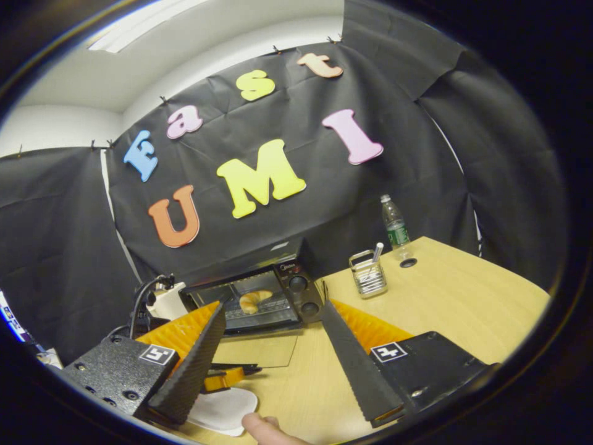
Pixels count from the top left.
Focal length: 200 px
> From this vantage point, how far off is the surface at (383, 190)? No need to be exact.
0.76 m
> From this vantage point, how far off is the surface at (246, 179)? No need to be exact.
0.86 m
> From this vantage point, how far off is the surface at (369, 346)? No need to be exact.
0.08 m
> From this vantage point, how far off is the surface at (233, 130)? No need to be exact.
0.88 m
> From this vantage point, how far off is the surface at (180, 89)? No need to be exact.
0.88 m
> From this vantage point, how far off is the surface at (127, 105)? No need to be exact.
1.02 m
